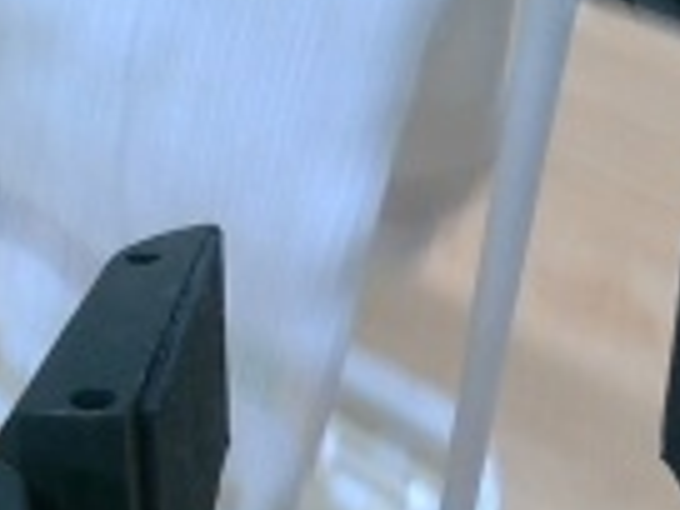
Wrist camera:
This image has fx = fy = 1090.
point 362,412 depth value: 27.6 centimeters
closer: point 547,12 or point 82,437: point 82,437
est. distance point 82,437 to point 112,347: 1.1 centimeters
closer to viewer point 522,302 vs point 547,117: point 547,117
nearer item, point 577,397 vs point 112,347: point 112,347
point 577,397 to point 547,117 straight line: 16.1 centimeters
